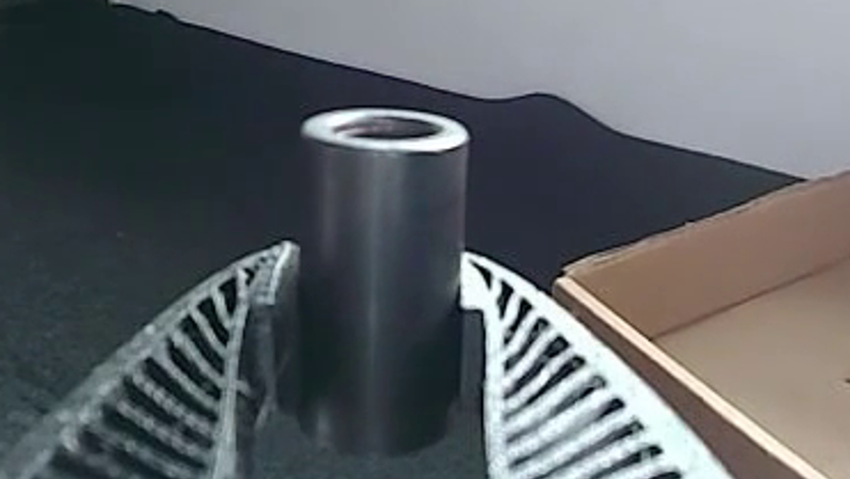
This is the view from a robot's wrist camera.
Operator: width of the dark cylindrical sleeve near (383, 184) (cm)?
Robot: approx. 1.9 centimeters
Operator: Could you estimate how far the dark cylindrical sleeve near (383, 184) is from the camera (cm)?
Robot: approx. 11.4 centimeters
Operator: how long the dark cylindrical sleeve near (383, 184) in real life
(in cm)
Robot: approx. 4.1 centimeters
